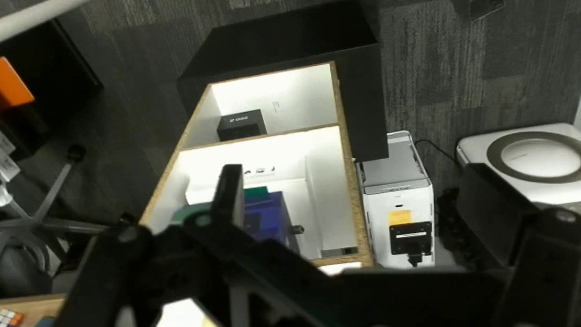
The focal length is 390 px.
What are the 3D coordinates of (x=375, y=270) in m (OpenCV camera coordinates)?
(0.021, 0.026, 0.097)

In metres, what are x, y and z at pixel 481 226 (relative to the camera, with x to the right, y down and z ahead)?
(0.070, 0.023, 0.144)

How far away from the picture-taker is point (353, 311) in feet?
0.23

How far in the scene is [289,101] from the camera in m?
0.75

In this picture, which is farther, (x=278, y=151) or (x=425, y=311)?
(x=278, y=151)

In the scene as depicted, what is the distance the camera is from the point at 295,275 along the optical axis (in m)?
0.08

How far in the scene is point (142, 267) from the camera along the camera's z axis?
9.3 cm

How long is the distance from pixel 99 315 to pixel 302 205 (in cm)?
49.5

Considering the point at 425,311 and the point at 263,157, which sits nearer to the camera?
the point at 425,311

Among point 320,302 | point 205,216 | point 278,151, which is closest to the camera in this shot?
point 320,302

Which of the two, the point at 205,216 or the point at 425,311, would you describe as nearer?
the point at 425,311

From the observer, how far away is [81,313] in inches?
3.08

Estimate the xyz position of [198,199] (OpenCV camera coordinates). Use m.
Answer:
(-0.130, 0.051, 0.555)

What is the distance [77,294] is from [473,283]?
8.8 cm

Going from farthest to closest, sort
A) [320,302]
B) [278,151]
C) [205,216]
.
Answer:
[278,151]
[205,216]
[320,302]

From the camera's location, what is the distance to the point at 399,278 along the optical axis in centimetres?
9.2

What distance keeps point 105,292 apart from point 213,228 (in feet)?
0.11

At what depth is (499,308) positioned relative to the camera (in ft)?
0.24

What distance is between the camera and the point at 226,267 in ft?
0.31

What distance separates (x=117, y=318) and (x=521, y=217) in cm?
11.7

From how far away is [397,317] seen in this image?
0.231 ft
